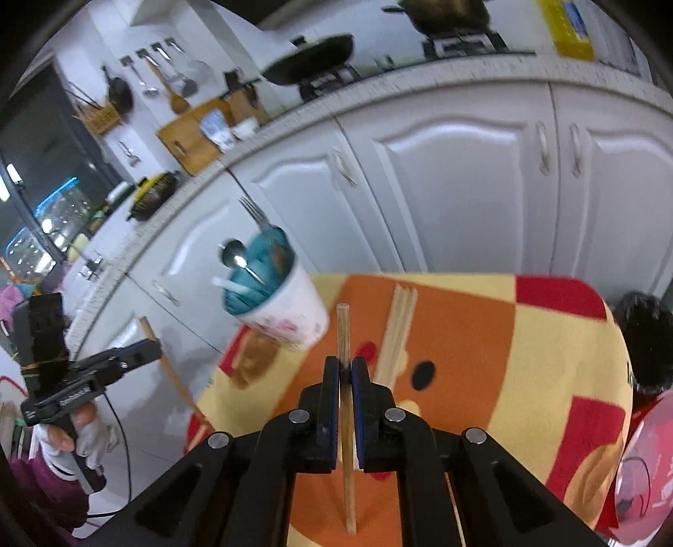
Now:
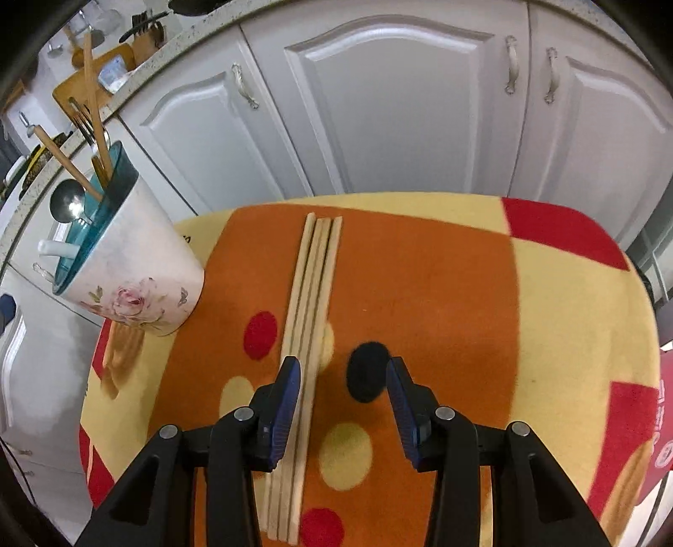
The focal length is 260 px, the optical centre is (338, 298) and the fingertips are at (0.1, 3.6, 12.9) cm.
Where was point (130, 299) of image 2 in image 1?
[289, 326]
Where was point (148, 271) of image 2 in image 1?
[301, 311]
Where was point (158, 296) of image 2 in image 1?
[304, 326]
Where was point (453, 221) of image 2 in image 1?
[481, 294]
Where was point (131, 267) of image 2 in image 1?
[295, 308]
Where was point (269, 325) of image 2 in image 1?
[372, 349]
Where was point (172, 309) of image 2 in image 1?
[309, 334]
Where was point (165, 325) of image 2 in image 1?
[301, 344]
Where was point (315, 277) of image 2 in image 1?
[399, 325]
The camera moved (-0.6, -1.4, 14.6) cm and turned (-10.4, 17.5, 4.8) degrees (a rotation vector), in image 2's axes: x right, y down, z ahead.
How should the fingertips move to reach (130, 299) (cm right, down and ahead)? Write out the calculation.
In image 1: (289, 326)
Lens distortion: too large to triangulate
Depth by eye: about 14.4 cm
Right of the camera: about -15.1 cm
Down from the camera: about 0.1 cm
From the fingertips = (right, down, depth) - fingertips = (-15.1, 0.1, 14.4) - (0.1, 3.6, 12.9) = (-15.2, -3.5, 1.5) cm
Between the fingers? no
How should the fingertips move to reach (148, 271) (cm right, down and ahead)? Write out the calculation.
In image 1: (301, 311)
Lens distortion: too large to triangulate
Depth by eye: about 14.9 cm
Right of the camera: about -13.7 cm
Down from the camera: about -1.9 cm
From the fingertips = (right, down, depth) - fingertips = (-13.7, -1.9, 14.9) - (0.1, 3.6, 12.9) = (-13.8, -5.5, 2.0) cm
Between the fingers? no
